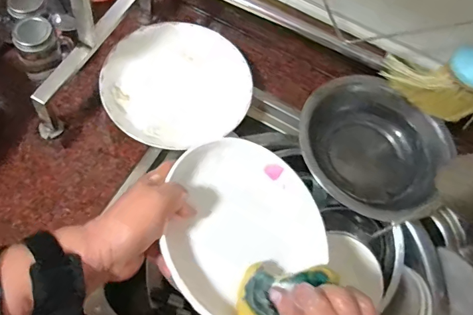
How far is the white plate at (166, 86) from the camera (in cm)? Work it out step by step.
Edges: (98, 85), (253, 85)
Actual size ≈ 21.4 cm
Size in the image = 253 − 98 = 155 px
Focal length ≈ 410 px
Depth = focal length × actual size / size in the image = 410 × 21.4 / 155 = 56.6 cm
